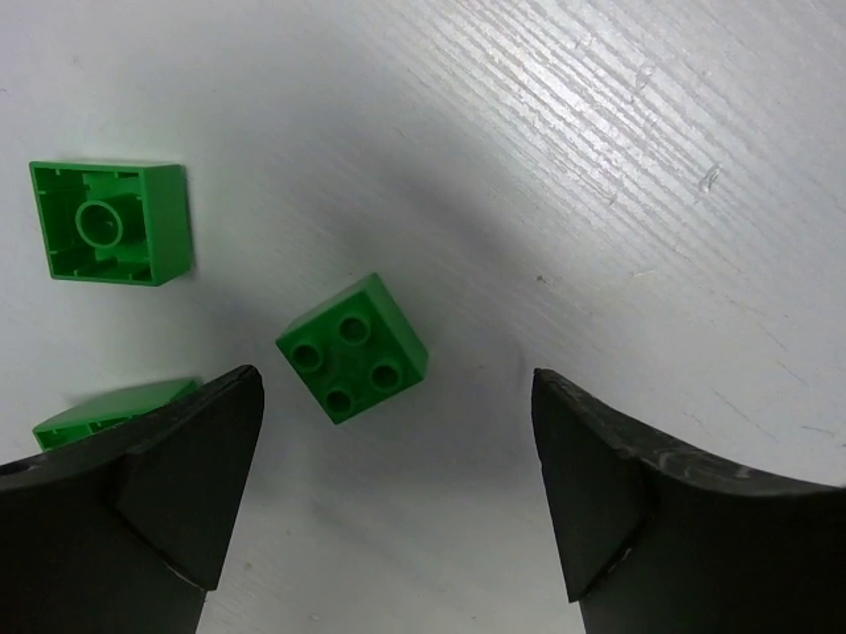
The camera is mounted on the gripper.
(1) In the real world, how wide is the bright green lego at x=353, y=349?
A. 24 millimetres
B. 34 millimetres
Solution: B.
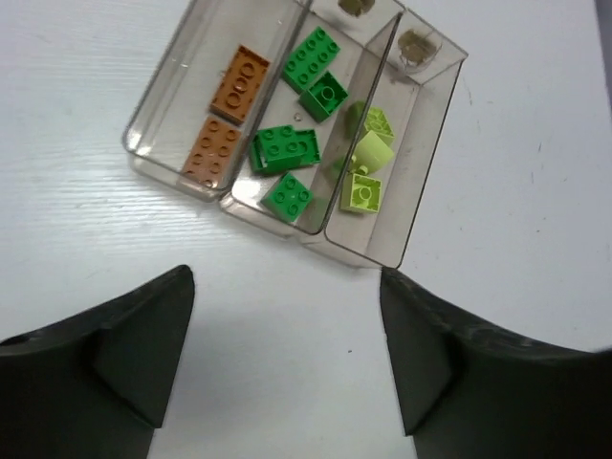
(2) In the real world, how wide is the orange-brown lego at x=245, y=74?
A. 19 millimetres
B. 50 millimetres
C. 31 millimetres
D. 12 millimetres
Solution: C.
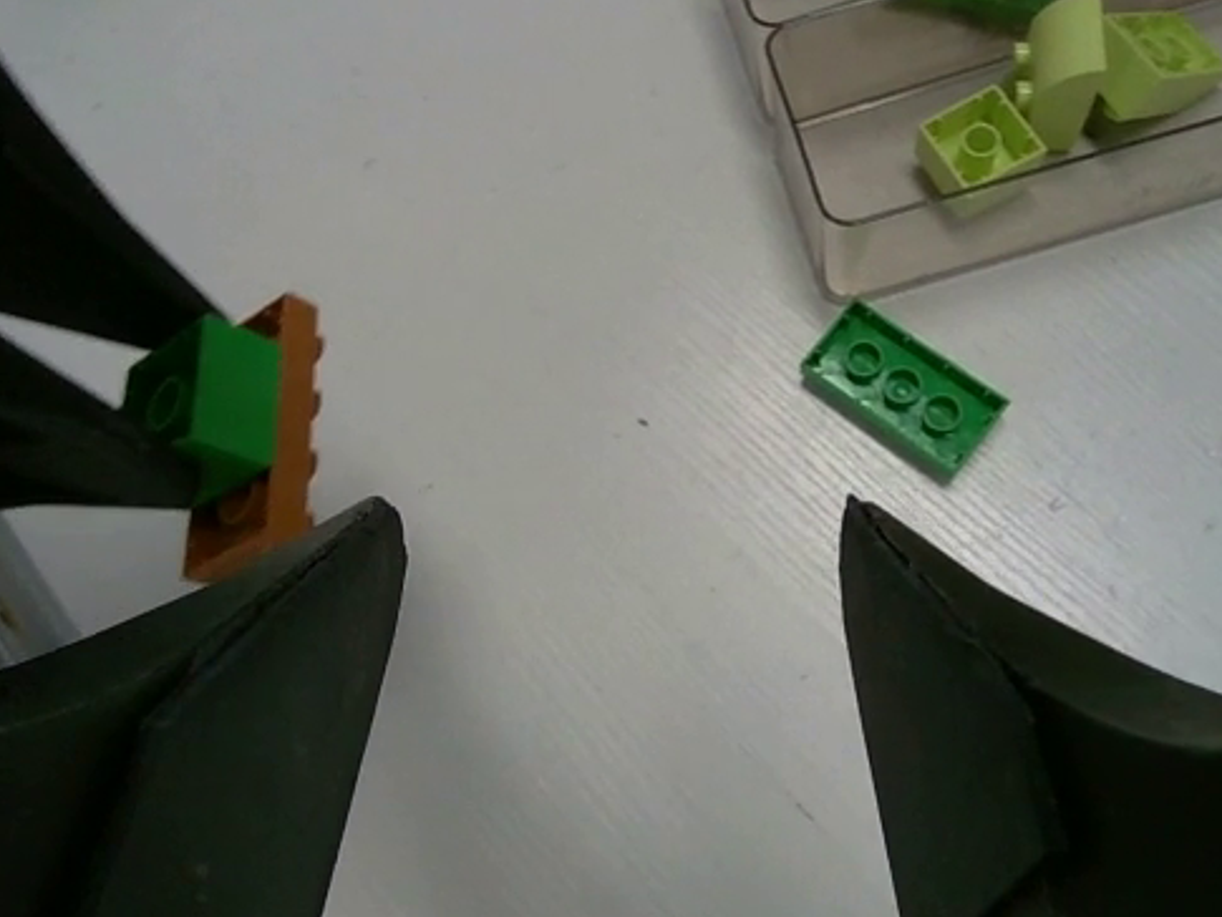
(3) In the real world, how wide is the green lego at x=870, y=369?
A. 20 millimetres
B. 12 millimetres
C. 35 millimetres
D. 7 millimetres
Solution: C.
